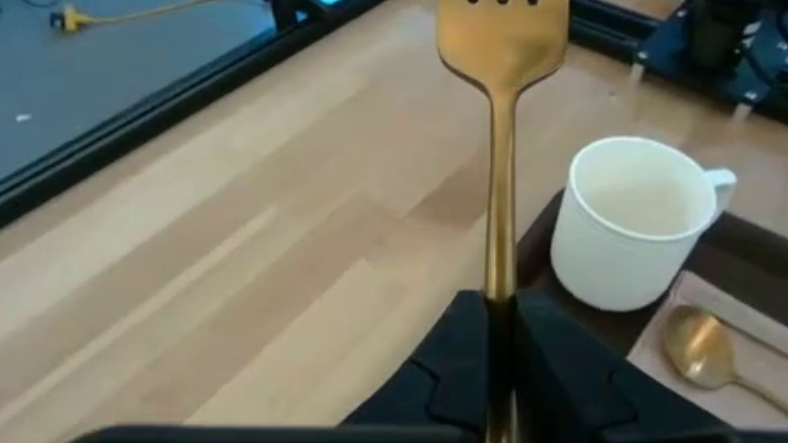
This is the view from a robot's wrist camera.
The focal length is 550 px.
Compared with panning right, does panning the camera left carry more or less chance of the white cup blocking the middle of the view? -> less
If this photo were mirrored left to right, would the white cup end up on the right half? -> no
